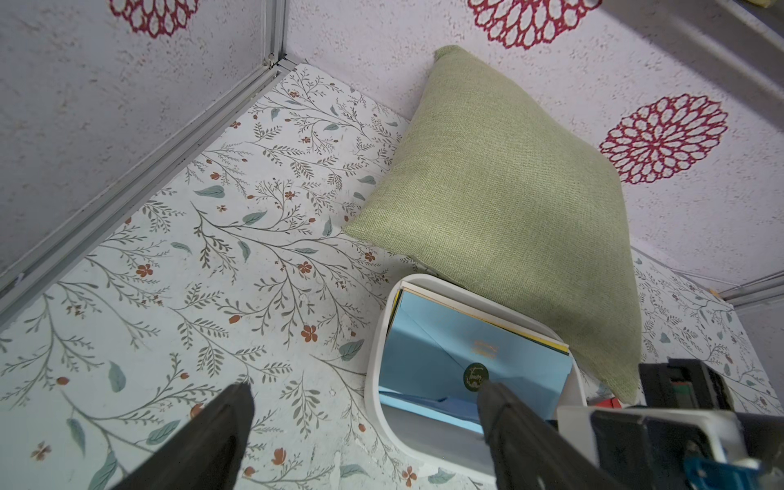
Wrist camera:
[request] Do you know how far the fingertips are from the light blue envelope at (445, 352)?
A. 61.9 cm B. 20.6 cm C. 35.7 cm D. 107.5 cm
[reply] B.
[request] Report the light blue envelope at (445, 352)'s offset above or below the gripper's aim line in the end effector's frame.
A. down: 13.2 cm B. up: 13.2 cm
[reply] A.
